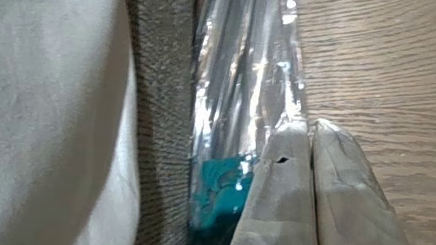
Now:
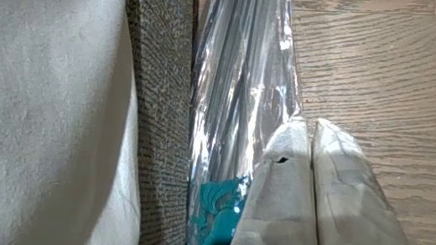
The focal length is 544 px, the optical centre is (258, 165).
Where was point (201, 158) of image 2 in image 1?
[203, 135]
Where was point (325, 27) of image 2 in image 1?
[330, 0]
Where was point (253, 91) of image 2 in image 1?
[256, 66]
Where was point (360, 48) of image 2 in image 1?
[365, 22]
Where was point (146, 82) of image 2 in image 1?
[145, 59]
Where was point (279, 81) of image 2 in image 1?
[282, 57]
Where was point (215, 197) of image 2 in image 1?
[217, 175]
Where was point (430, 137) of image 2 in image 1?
[435, 113]
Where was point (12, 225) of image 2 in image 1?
[3, 215]
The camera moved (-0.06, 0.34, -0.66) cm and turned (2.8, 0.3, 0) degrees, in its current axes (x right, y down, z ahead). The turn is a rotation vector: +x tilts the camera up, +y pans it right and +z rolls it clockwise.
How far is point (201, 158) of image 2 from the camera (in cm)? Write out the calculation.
Same point in image 1: (203, 135)
Lens distortion: small
Without the rotation = (203, 135) rotated by (-2.8, -0.3, 0) degrees = (200, 162)
Disparity in y = 162 - 158 = 4 px, too small to triangulate
Depth ≈ 53.5 cm
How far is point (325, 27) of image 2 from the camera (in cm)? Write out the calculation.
Same point in image 1: (330, 0)
Lens distortion: small
Without the rotation = (330, 0) rotated by (-2.8, -0.3, 0) degrees = (326, 29)
Disparity in y = 29 - 27 = 2 px, too small to triangulate
Depth ≈ 60.2 cm
